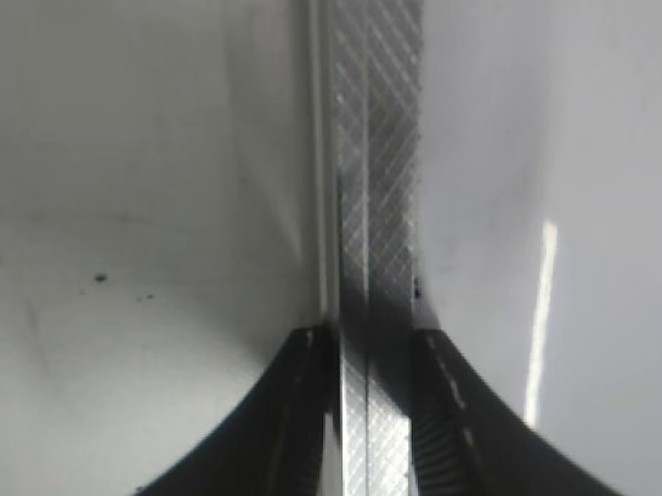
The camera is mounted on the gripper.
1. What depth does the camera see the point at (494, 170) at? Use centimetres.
10.7 centimetres
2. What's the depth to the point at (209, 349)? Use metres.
0.111 metres
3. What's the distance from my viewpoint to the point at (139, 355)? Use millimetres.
109 millimetres
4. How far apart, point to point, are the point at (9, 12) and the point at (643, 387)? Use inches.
6.1 inches
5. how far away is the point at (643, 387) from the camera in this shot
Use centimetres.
14.9 centimetres
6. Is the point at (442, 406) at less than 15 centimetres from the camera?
Yes
